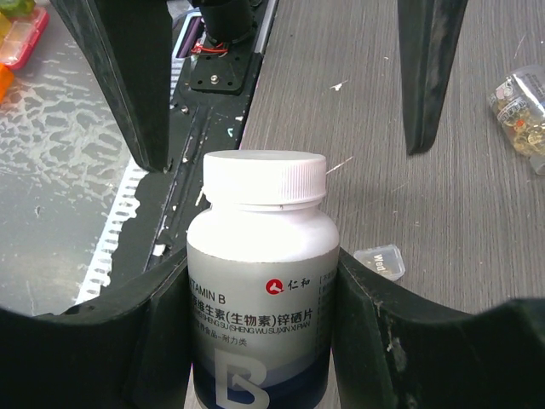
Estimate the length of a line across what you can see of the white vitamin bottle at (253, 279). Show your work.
Physical span: about 4.6 cm
Edge pixels: (189, 279), (335, 279)
Apparent span = 335 - 189 = 146 px
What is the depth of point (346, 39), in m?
0.418
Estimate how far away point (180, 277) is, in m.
0.107
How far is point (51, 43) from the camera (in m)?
0.506
